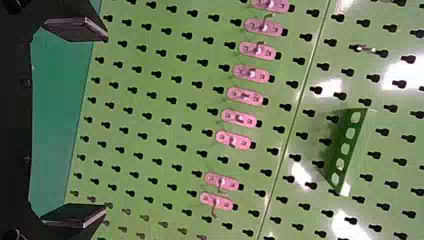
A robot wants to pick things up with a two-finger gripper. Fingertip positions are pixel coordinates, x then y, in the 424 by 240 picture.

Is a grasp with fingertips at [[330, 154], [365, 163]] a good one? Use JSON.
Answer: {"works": true}

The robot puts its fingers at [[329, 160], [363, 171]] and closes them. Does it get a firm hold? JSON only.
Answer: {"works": true}

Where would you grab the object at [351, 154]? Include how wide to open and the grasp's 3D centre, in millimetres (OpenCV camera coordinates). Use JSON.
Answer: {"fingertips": [[333, 141], [368, 158]], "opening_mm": 72, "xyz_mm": [270, 56, 420]}

